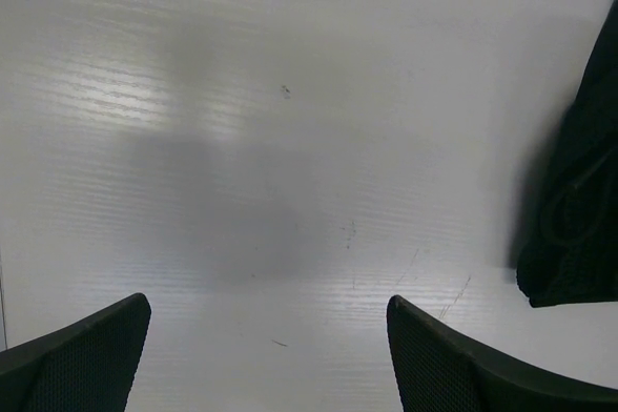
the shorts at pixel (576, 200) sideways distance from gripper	Right by 0.193 m.
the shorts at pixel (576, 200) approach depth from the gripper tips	0.113 m.
